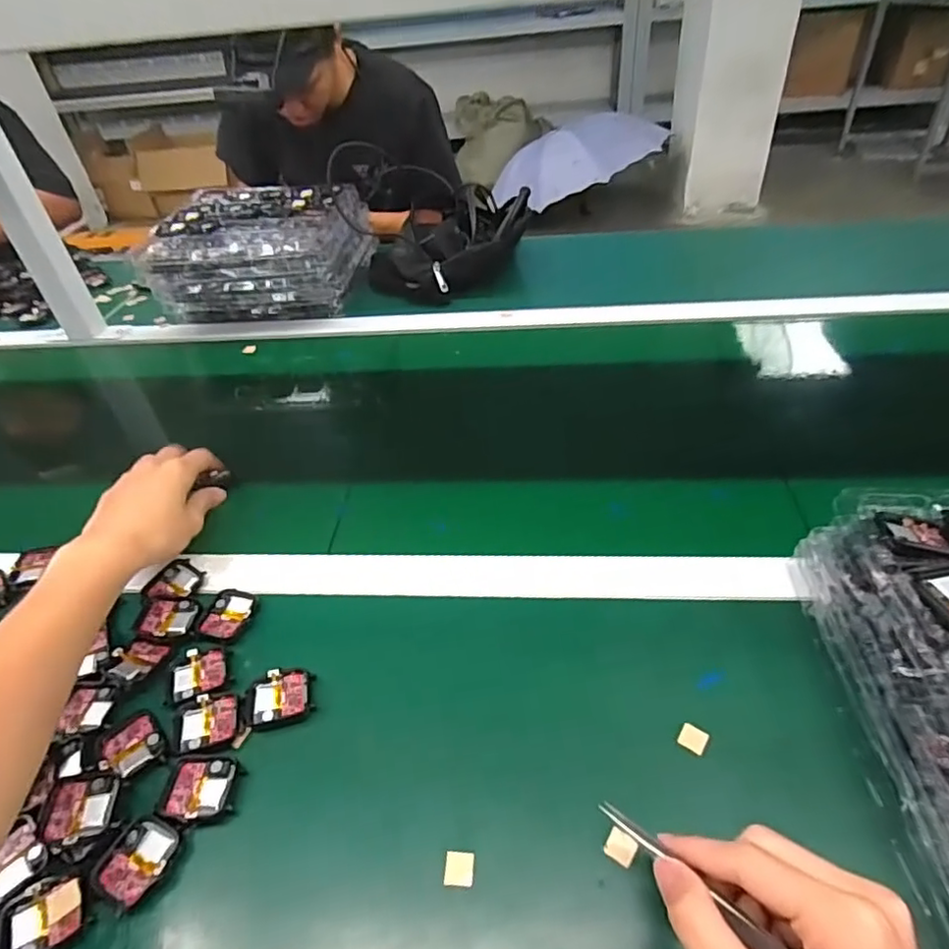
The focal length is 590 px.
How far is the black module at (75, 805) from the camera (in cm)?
36.2
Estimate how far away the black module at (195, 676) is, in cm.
42.9
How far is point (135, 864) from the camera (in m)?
0.34
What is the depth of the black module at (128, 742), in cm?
39.4
